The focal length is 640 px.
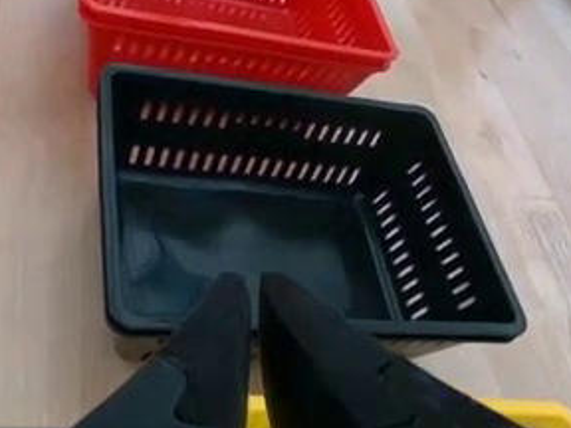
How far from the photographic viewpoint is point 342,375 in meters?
0.071

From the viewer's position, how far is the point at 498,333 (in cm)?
24.4

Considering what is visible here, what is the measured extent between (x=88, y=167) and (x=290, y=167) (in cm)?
9.3

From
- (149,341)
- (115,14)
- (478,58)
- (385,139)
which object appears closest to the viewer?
(149,341)

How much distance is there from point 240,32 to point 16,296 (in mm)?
147

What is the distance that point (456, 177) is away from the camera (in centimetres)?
28.1

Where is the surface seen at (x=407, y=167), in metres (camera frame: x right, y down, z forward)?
(0.054, -0.022, 0.305)

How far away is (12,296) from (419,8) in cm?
36.6

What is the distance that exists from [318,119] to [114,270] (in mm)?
130

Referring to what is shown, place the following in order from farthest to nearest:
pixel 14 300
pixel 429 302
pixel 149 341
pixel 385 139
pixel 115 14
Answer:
pixel 385 139, pixel 429 302, pixel 115 14, pixel 14 300, pixel 149 341

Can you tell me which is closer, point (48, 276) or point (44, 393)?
point (44, 393)

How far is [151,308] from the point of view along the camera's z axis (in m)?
0.250

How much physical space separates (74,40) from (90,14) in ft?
0.233

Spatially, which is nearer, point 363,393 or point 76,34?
point 363,393

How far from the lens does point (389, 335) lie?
0.757 ft

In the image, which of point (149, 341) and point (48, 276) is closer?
point (149, 341)

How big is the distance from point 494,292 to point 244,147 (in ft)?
0.384

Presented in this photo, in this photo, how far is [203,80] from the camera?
259mm

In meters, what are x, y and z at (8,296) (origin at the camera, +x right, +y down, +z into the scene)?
(-0.105, 0.031, 0.231)

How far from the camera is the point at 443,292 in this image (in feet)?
0.912

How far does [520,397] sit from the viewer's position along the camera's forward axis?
30.7cm

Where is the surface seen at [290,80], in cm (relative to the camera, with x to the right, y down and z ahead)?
(0.1, -6.5, 31.4)

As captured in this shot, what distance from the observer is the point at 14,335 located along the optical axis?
0.224 meters
